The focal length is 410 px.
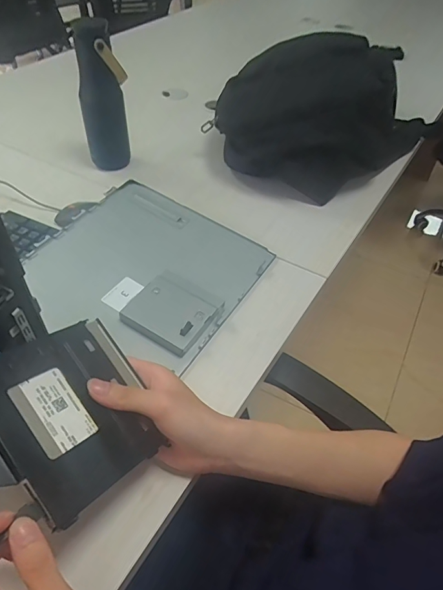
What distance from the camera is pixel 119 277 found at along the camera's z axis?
546 mm

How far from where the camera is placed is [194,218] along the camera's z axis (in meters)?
0.624

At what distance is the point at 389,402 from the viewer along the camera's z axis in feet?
4.499

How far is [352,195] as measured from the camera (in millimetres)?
727

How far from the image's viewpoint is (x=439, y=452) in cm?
38.2

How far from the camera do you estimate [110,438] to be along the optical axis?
328mm

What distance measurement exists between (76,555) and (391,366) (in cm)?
128.4

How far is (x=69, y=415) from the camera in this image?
320 millimetres

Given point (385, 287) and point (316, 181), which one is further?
point (385, 287)

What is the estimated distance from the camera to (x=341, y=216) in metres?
0.674

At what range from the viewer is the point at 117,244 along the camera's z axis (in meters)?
0.578

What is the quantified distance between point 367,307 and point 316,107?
1073 millimetres

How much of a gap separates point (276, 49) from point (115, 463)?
69.7 centimetres

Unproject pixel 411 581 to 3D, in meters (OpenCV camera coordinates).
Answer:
(0.131, 0.197, 0.276)

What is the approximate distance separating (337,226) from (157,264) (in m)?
0.302

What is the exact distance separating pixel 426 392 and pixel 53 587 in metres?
1.387

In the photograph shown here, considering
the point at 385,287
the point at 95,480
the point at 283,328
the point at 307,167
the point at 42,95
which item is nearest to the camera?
the point at 95,480

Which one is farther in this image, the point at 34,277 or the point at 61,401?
the point at 34,277

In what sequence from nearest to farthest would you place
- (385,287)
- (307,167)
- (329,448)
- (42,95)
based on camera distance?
1. (329,448)
2. (307,167)
3. (42,95)
4. (385,287)

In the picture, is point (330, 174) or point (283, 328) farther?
point (330, 174)

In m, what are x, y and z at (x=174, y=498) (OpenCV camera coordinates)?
(-0.043, 0.187, 0.366)

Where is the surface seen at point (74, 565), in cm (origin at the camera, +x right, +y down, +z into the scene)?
(-12.2, 22.3, 32.6)

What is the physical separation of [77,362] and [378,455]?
12.01 inches
